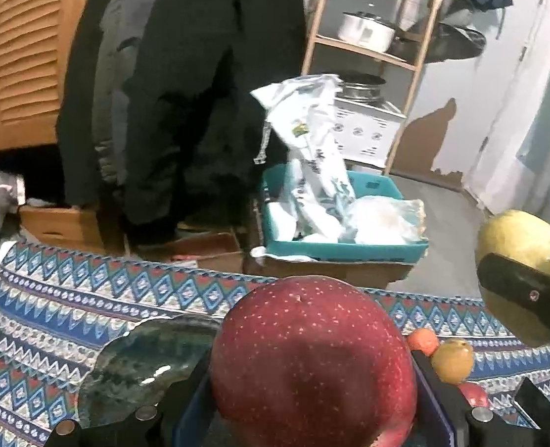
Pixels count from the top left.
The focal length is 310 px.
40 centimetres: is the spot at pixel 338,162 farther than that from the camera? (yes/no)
Yes.
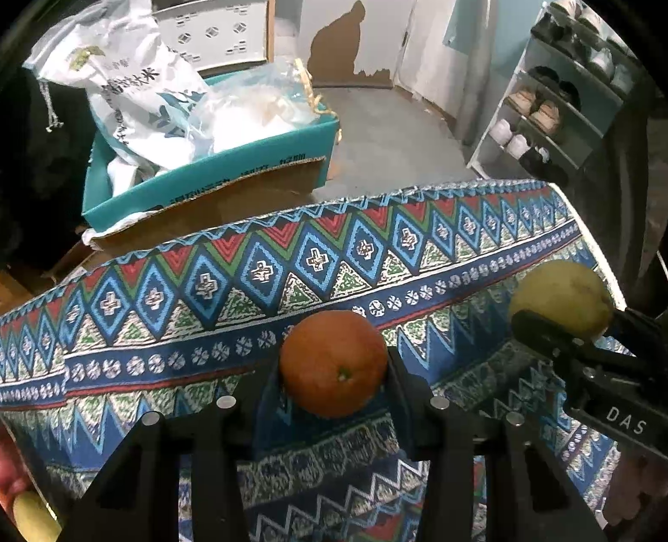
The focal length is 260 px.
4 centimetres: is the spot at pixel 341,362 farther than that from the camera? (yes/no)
Yes.
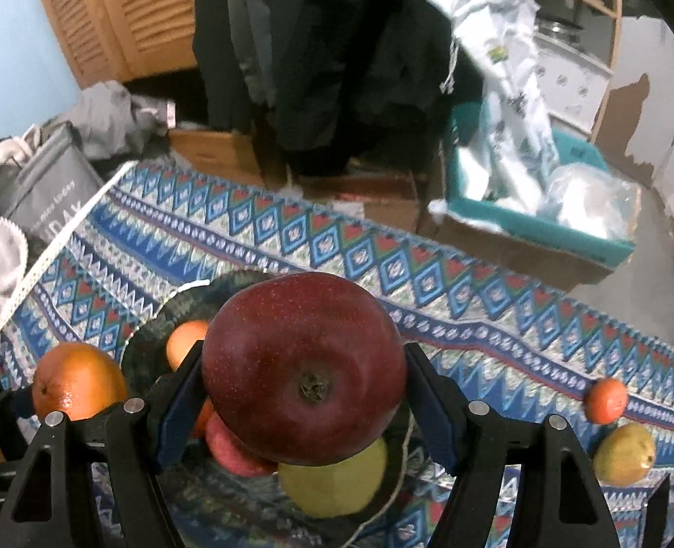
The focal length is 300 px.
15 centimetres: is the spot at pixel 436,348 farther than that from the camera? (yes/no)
Yes.
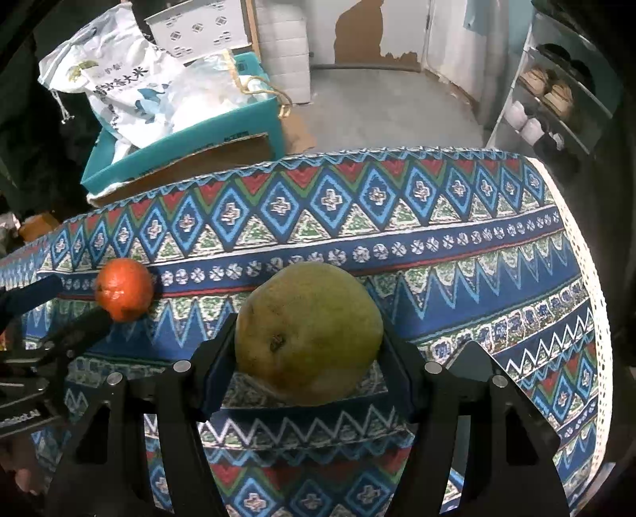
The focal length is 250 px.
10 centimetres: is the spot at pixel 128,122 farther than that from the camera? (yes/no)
Yes.
